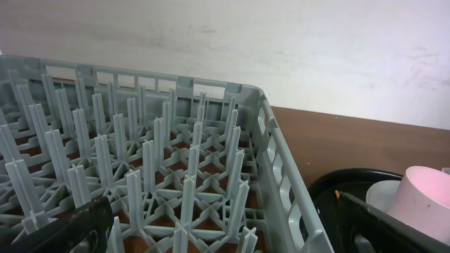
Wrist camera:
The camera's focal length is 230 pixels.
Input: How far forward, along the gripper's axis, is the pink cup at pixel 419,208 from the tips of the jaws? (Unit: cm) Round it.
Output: Approximately 11 cm.
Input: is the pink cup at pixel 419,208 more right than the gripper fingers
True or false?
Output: True.
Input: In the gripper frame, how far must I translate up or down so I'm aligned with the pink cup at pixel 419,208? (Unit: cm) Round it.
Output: Down 12 cm.
